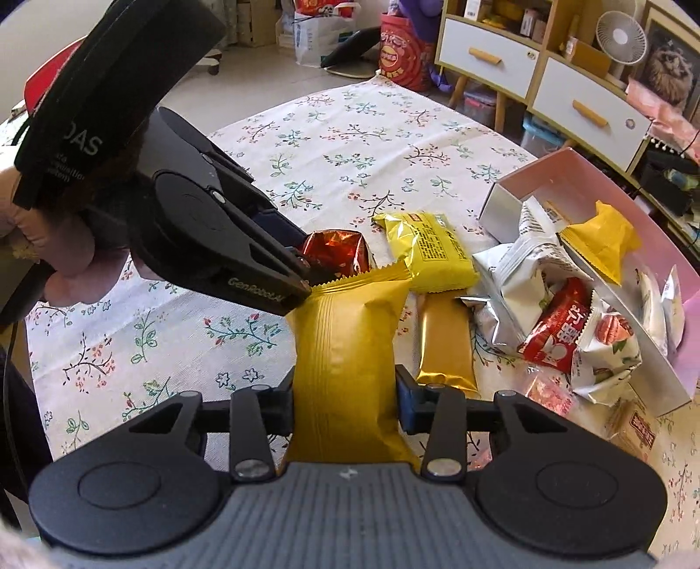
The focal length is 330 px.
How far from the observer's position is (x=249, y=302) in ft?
0.42

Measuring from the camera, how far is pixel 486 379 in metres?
0.19

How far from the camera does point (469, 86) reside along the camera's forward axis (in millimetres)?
955

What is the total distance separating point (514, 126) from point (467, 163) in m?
0.91

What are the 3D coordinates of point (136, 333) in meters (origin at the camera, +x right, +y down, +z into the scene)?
(-0.153, 0.026, 0.200)

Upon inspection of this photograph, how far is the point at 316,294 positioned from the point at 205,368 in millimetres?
101

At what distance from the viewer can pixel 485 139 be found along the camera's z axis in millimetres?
370

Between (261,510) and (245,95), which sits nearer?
(261,510)

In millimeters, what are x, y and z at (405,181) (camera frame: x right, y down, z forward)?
(57, -115, 305)

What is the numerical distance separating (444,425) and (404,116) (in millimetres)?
425

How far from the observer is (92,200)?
0.257ft

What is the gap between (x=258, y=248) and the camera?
12.8cm

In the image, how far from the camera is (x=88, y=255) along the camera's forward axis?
0.10m

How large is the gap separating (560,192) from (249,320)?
0.36m

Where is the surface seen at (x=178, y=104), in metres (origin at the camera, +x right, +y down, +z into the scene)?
(-0.796, -0.908, 1.184)

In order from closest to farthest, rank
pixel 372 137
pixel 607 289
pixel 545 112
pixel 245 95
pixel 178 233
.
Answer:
pixel 178 233
pixel 607 289
pixel 372 137
pixel 545 112
pixel 245 95

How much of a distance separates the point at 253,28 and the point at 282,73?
782 mm

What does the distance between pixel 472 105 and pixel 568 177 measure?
89.5cm

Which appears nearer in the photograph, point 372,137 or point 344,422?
point 344,422

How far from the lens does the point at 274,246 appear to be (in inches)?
5.71

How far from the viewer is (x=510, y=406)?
78 millimetres

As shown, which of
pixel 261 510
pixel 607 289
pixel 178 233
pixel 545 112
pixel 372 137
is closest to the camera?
pixel 261 510

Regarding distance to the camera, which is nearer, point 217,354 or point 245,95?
point 217,354
